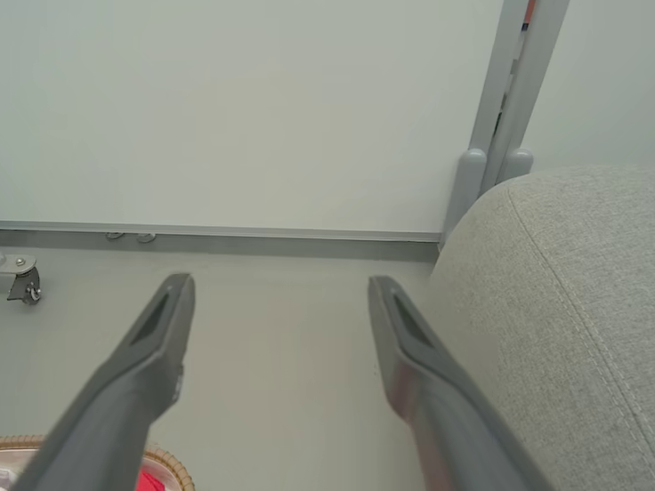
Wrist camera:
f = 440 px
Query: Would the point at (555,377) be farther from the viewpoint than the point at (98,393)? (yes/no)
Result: yes
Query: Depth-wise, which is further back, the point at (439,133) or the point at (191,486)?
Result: the point at (439,133)
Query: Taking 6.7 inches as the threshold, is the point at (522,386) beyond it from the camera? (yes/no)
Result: yes
